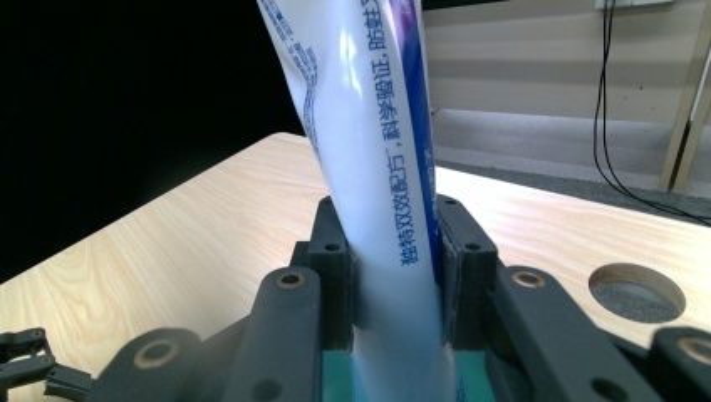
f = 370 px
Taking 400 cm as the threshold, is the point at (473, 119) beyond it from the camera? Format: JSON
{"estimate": false}

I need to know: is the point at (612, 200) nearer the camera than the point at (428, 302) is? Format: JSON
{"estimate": false}

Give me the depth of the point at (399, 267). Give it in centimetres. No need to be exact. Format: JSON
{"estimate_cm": 8}

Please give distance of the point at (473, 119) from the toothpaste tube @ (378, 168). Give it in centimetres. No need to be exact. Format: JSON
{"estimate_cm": 190}

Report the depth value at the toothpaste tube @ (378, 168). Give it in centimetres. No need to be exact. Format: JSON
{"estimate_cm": 8}

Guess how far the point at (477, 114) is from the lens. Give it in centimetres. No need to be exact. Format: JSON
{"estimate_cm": 181}

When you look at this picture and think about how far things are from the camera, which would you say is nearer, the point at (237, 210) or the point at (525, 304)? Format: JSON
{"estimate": "point at (525, 304)"}

